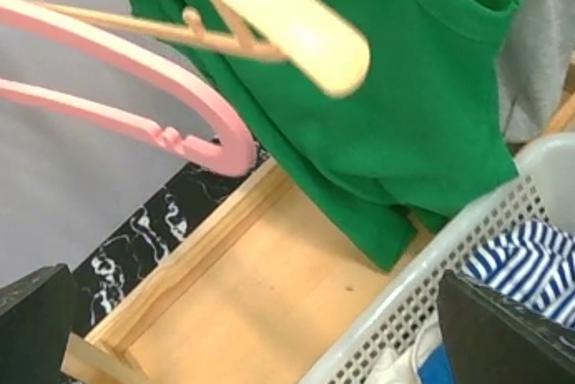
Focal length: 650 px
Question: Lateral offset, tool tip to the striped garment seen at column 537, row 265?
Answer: 20.4 cm to the right

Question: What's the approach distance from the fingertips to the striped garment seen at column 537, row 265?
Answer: 19.2 cm

